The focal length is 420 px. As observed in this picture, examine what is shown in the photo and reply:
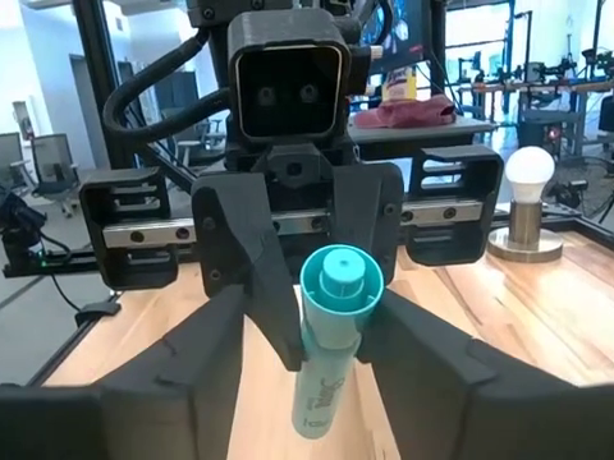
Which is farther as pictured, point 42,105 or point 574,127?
point 42,105

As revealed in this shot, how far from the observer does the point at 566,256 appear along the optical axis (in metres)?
0.61

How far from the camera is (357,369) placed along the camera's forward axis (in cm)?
40.8

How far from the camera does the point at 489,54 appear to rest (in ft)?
15.02

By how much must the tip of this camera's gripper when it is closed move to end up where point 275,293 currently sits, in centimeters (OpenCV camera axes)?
(-1.0, 0.0, 1.8)

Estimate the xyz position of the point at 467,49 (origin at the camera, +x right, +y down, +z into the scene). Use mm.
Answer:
(1698, -1930, 4594)

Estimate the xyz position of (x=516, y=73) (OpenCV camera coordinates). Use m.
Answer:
(2.178, -1.642, 4.558)

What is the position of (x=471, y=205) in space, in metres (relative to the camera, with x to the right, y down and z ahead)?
(0.074, -0.011, 0.195)

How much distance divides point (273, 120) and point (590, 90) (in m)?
4.71

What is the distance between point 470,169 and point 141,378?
18.0 centimetres

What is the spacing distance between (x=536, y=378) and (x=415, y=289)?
1.649ft

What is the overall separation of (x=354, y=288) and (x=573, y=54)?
5.24 meters

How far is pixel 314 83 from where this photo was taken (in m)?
0.18

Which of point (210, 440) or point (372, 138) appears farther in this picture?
point (372, 138)

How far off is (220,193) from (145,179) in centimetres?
4.7

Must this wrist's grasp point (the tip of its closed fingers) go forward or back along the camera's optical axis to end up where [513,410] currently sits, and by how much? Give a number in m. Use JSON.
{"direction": "back", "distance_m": 0.054}

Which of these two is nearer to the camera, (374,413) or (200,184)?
(200,184)

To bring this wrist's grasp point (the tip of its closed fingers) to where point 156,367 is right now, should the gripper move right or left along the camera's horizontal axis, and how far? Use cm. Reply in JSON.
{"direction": "left", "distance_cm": 2.3}

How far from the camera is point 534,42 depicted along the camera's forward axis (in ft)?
14.65

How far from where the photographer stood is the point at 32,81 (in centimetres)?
437.8

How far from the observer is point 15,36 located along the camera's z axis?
13.821 feet

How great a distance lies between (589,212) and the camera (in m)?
2.60

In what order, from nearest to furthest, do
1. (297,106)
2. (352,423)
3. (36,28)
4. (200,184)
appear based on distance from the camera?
(200,184), (297,106), (352,423), (36,28)

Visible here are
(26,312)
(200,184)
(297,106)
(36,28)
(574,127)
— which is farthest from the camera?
(36,28)

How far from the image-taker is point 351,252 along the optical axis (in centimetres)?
10.1

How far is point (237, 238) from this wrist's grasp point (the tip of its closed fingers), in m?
0.05

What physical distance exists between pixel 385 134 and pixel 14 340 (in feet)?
7.24
